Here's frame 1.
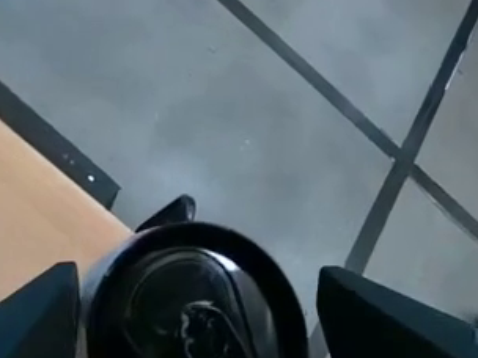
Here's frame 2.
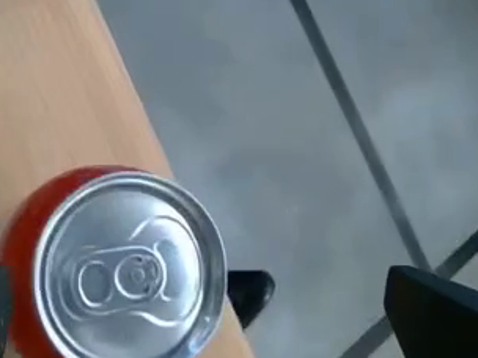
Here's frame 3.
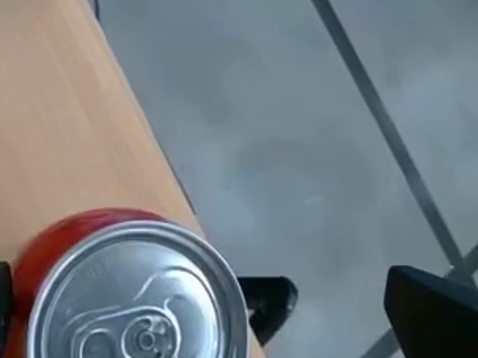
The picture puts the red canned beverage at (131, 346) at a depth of 0.1 meters.
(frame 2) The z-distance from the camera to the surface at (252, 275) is 0.5 meters.
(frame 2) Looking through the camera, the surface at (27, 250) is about 0.1 meters away.
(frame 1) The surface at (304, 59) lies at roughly 1.9 meters from the camera.
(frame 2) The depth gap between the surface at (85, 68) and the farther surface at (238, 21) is 1.4 meters.
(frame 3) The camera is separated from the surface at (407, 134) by 1.9 meters.
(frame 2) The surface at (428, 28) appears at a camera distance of 2.2 meters.
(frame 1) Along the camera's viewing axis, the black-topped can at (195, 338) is 0.1 meters out.
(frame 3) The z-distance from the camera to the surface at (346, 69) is 1.8 meters.
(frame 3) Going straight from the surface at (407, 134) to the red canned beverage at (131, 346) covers 1.9 meters.
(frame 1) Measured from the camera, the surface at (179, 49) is 1.6 meters away.
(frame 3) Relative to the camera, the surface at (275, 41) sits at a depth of 1.7 meters.
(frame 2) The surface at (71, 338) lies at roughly 0.1 meters from the camera.
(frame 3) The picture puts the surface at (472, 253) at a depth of 2.0 meters.
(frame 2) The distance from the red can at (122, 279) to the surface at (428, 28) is 2.3 meters.
